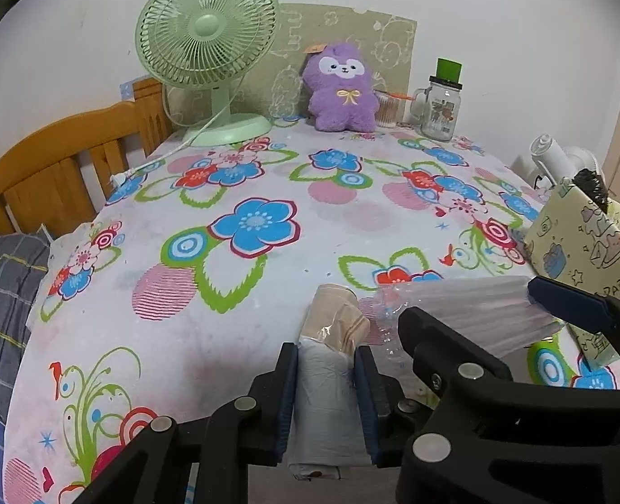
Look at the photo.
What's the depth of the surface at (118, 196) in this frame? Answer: 30.8 centimeters
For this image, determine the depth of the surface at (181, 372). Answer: 14.1 centimeters
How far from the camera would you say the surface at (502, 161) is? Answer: 70.6 centimeters
